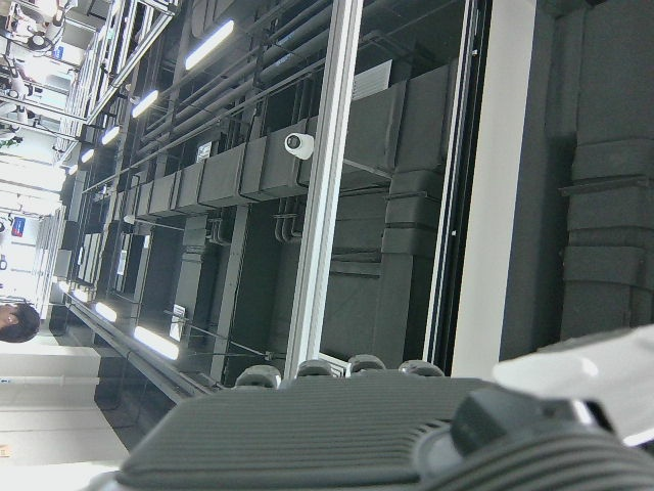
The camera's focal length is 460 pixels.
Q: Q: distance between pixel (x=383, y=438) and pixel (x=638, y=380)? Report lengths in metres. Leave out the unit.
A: 0.048
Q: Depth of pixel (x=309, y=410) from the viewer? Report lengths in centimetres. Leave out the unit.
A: 10.3
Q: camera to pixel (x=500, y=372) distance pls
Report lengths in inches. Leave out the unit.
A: 3.6
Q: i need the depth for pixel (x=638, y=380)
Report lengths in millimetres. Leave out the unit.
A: 83
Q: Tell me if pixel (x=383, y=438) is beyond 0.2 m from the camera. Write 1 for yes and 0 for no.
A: 0
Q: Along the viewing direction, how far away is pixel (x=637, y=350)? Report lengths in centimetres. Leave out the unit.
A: 8.5
